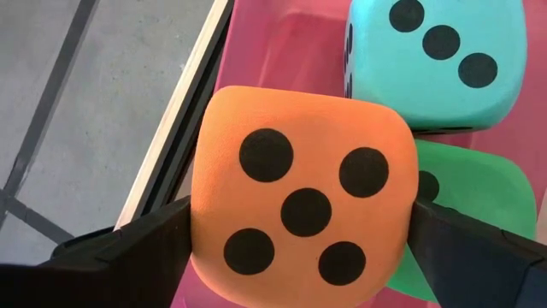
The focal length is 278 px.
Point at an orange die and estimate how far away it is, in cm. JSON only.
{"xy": [301, 200], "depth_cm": 9.4}
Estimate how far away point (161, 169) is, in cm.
23.2
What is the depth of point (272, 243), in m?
0.095
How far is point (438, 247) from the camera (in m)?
0.085
